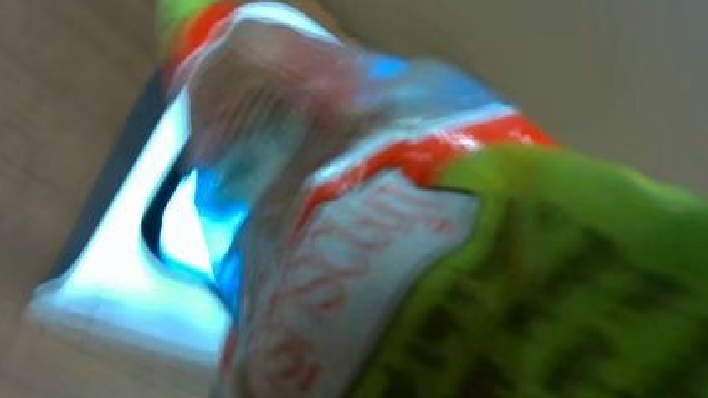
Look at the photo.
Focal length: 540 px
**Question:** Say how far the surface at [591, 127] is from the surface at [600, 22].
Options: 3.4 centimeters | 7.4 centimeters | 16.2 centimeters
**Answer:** 7.4 centimeters

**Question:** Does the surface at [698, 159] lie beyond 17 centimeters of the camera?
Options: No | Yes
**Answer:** Yes

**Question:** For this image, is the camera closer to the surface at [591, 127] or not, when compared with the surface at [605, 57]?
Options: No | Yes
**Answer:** No

